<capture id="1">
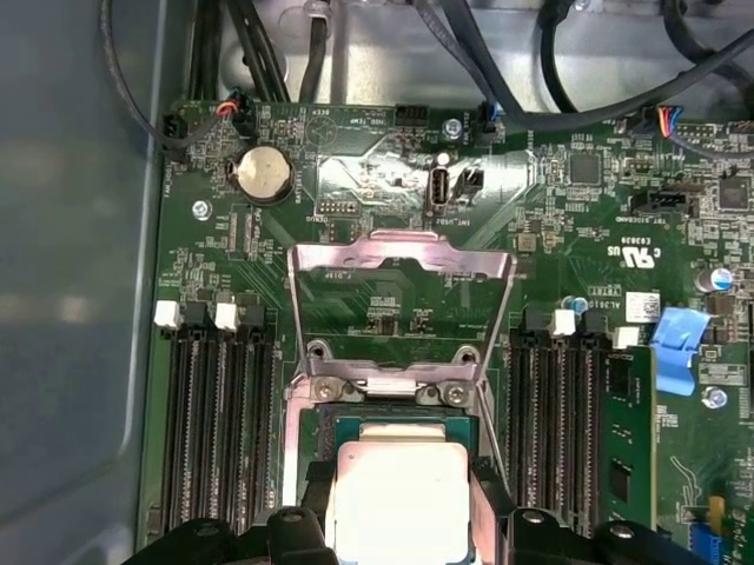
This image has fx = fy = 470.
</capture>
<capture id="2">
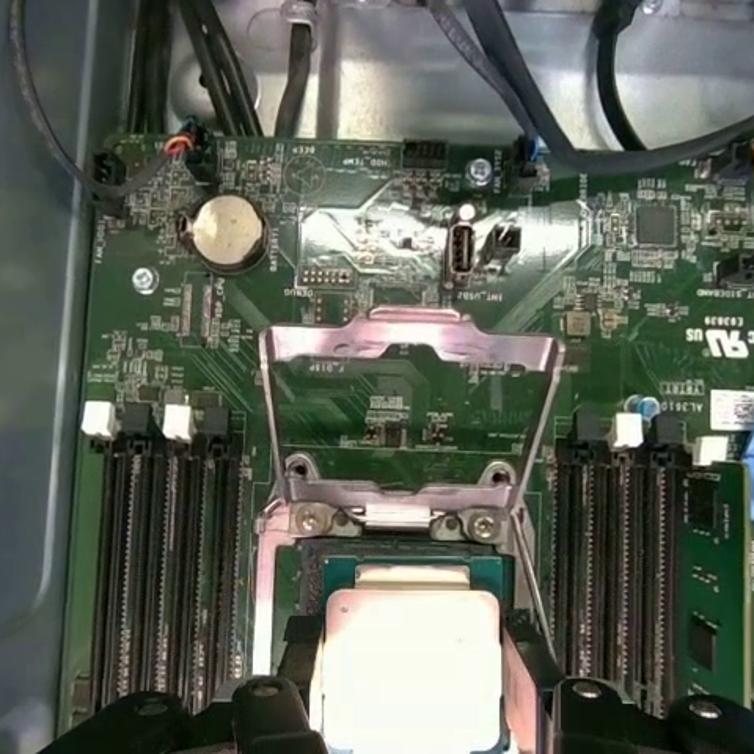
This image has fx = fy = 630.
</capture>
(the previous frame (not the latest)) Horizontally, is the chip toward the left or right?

right

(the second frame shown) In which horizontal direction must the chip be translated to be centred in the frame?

left

